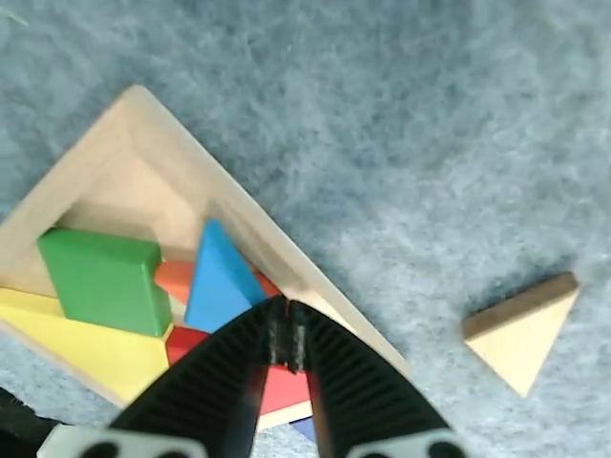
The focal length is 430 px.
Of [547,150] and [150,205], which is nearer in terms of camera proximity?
[547,150]

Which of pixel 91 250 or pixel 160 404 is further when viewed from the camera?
pixel 91 250

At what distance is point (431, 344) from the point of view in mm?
144

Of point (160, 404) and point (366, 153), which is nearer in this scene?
point (160, 404)

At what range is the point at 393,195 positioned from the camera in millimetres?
112

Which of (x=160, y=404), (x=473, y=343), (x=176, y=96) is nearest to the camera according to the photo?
(x=160, y=404)

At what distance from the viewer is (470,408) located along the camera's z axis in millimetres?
161

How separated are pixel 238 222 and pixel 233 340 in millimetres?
31

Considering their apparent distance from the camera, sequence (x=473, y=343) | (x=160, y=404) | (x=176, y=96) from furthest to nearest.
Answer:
(x=473, y=343)
(x=176, y=96)
(x=160, y=404)

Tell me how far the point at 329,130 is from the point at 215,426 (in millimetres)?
69

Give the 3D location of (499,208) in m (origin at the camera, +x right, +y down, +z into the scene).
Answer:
(0.046, -0.005, 0.109)

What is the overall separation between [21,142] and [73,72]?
0.101ft

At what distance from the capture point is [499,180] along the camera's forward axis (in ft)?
0.34

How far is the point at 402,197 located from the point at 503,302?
0.151 ft

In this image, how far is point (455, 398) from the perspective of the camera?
15.9 centimetres

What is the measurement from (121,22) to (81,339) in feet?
0.37

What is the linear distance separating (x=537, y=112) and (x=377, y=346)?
0.08m

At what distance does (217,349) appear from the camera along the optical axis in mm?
98

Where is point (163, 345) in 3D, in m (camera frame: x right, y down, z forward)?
(-0.053, 0.041, 0.151)

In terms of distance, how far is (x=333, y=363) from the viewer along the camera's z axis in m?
0.10

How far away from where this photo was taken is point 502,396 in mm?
154

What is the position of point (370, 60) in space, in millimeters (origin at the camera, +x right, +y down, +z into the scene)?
(12, -37, 93)

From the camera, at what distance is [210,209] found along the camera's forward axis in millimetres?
115
